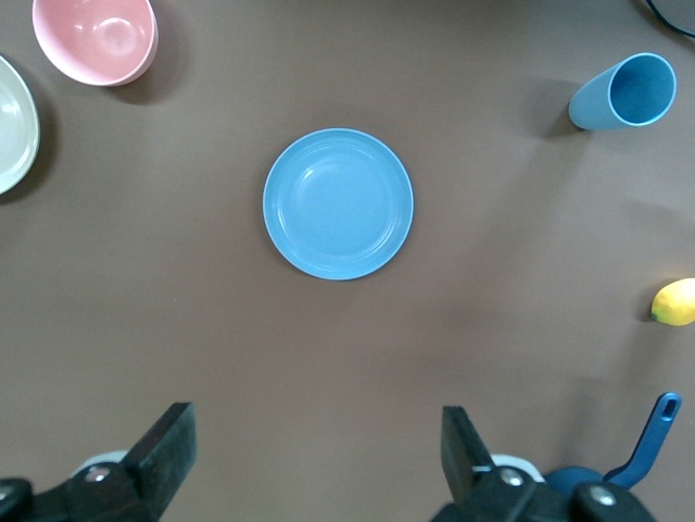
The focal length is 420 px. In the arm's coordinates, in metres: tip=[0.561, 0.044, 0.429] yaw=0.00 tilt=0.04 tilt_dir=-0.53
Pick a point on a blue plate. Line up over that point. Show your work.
Blue plate: pixel (339, 190)
Spot straight below the gripper: (330, 265)
Gap right in the picture ≈ 0.015 m
Gap up in the picture ≈ 0.101 m
Picture right, in the arm's axes = (cos(yaw), sin(yaw)) = (cos(0.00), sin(0.00)) = (1.000, 0.000)
Picture up, in the arm's axes = (-sin(yaw), cos(yaw)) = (0.000, 1.000)
Move = gap right × picture right + gap up × picture up = 0.015 × (1.000, 0.000) + 0.101 × (0.000, 1.000) = (0.015, 0.101) m
New position = tip + move = (0.561, 0.044) + (0.015, 0.101) = (0.576, 0.145) m
Distance to move = √(0.015² + 0.101²) = 0.102 m
Already lined up (within 0.02 m)? 0.102 ≥ 0.02, so no
